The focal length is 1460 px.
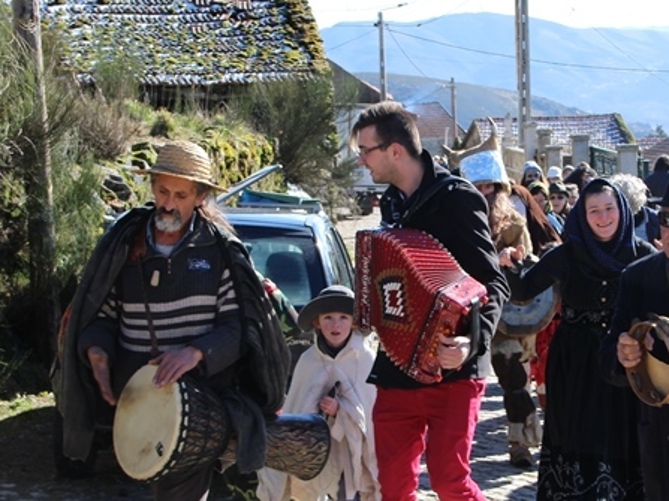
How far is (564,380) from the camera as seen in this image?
729 cm

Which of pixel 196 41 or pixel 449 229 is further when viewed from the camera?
pixel 196 41

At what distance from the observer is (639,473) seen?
7011mm

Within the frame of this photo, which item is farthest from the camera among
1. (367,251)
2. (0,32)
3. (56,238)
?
(56,238)

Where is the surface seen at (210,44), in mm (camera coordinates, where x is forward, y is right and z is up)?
(19563, -1623, 2715)

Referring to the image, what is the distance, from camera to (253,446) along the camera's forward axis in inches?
226

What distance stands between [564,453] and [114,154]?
26.4 feet

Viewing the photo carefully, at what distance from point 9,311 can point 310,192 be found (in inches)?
471

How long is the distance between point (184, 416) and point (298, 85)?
49.3 ft

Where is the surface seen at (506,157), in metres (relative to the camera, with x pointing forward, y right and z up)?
(24.67, 2.92, 1.58)

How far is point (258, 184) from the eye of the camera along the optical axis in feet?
58.6

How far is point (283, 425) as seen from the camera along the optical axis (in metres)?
6.01

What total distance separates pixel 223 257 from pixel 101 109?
341 inches

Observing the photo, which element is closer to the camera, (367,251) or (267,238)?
(367,251)

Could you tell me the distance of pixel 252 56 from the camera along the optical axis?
19.5 meters

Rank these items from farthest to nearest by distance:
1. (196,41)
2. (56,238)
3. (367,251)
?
(196,41) → (56,238) → (367,251)

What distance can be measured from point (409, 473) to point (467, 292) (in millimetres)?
860

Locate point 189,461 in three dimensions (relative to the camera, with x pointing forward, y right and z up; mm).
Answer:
(5507, -544, -793)

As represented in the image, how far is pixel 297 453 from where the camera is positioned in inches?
238

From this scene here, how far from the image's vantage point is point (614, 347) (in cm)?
535

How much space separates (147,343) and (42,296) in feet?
18.9

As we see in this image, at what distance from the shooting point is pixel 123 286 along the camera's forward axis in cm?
581

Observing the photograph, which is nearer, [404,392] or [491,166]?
[404,392]
